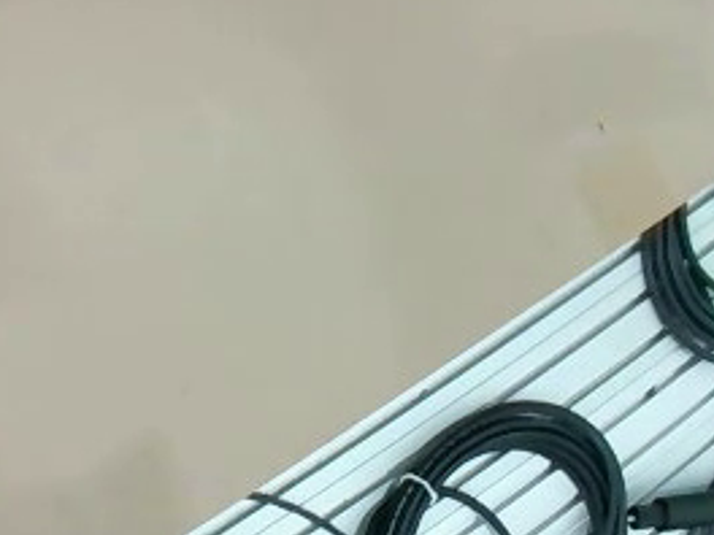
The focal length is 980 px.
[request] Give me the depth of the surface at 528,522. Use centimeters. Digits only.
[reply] 59.2
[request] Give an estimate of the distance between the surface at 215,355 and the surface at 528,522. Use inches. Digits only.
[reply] 11.8
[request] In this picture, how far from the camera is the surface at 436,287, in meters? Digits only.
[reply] 0.405
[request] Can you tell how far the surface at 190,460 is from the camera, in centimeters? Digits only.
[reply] 37.3
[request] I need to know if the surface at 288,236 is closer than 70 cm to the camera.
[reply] Yes
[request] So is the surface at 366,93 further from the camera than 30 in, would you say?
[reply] No
